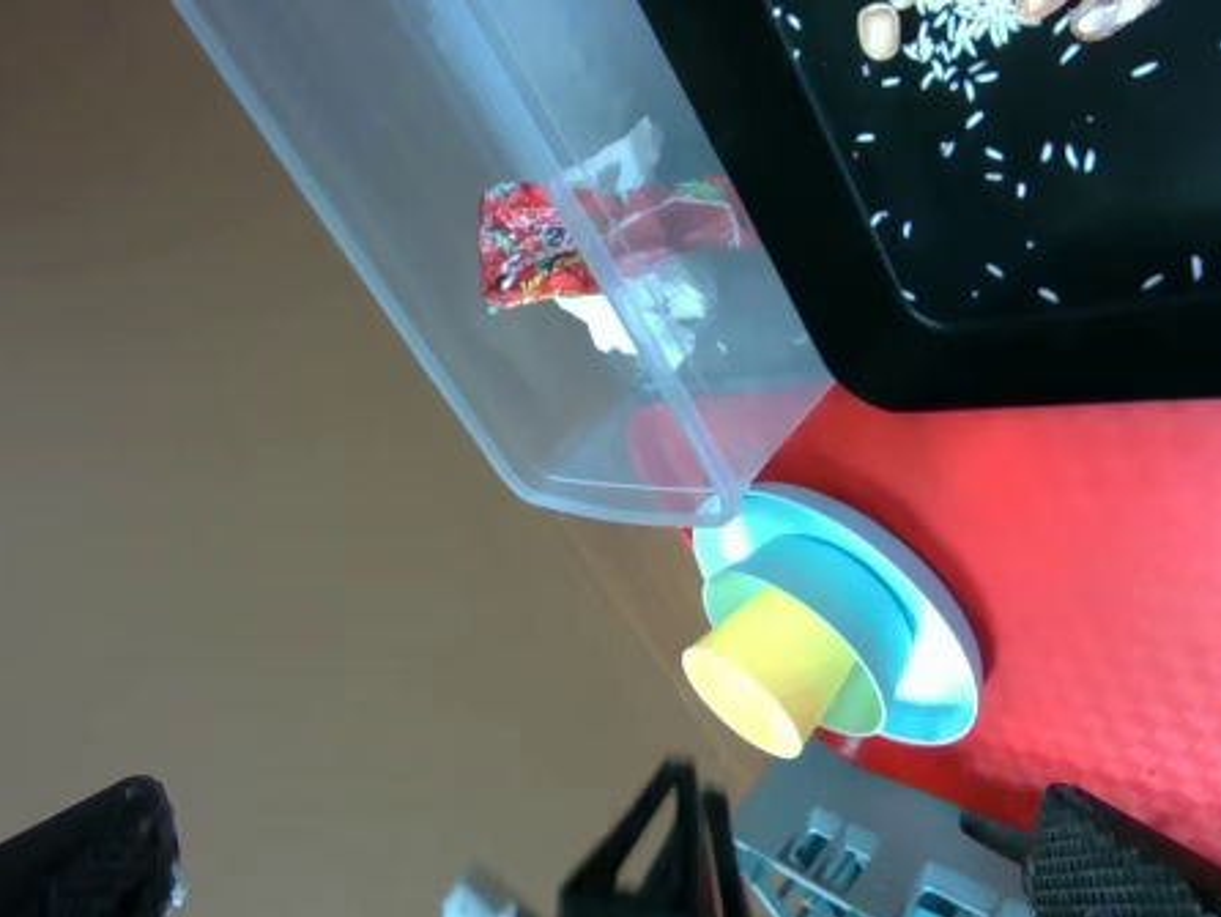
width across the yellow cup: 7.8 centimetres
